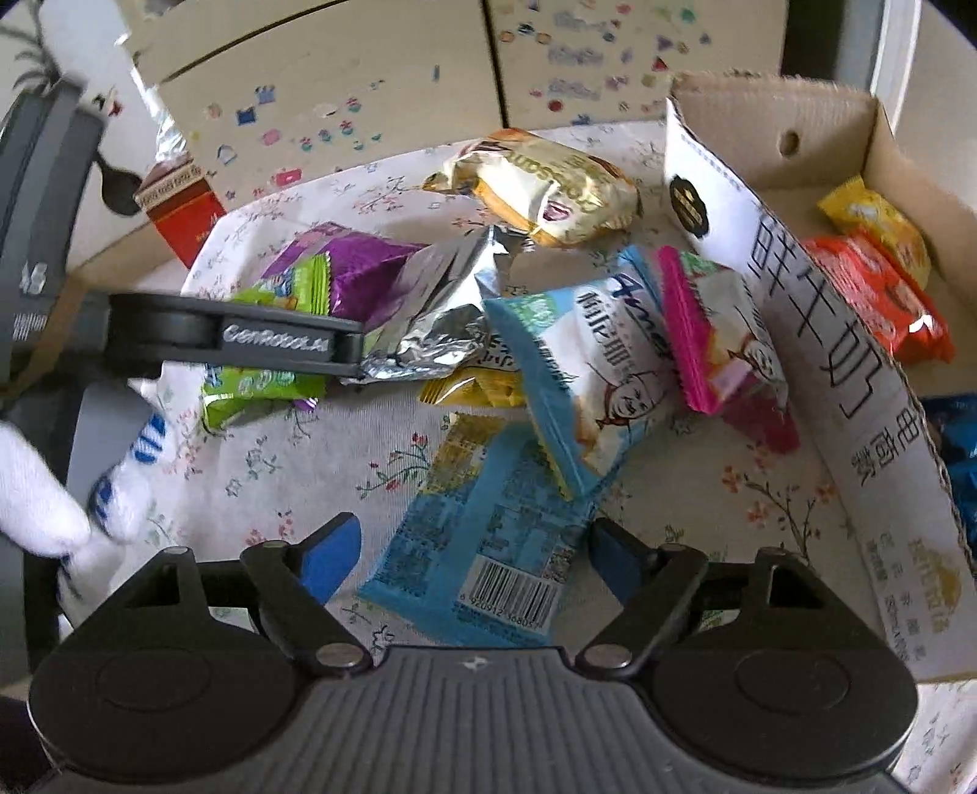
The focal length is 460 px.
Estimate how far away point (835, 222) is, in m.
0.192
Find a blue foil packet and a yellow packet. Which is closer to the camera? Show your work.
Blue foil packet: at (473, 566), depth ≈ 14.7 cm
Yellow packet: at (561, 194), depth ≈ 20.8 cm
Comparison: 14.7 < 20.8
Closer: blue foil packet
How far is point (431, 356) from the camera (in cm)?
16.8
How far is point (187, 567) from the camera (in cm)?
7.1
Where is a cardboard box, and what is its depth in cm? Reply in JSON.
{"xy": [755, 150], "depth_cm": 19.9}
